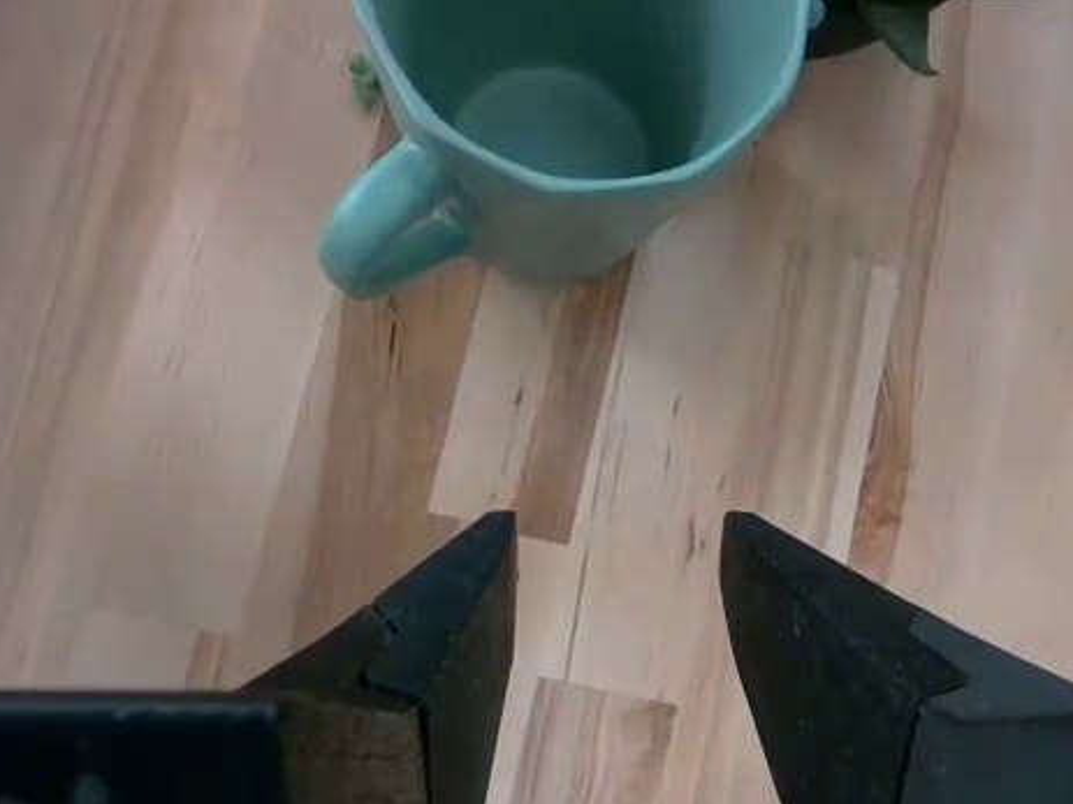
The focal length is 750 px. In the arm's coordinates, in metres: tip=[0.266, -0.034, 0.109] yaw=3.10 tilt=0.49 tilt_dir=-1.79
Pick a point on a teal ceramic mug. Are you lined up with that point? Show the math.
Teal ceramic mug: at (580, 100)
Where the gripper would land: (559, 533)
Error right in the picture ≈ 0.005 m
Error up in the picture ≈ 0.135 m
Picture right, in the arm's axes = (cos(yaw), sin(yaw)) = (cos(3.10), sin(3.10)) = (-0.999, 0.042)
Picture up, in the arm's axes = (-sin(yaw), cos(yaw)) = (-0.042, -0.999)
Move = error right × picture right + error up × picture up = 0.005 × (-0.999, 0.042) + 0.135 × (-0.042, -0.999) = (-0.011, -0.135) m
New position = tip + move = (0.266, -0.034) + (-0.011, -0.135) = (0.255, -0.169) m
Distance to move = √((-0.011)² + (-0.135)²) = 0.135 m
Lined up (within 0.02 m)? 0.135 ≥ 0.02, so no
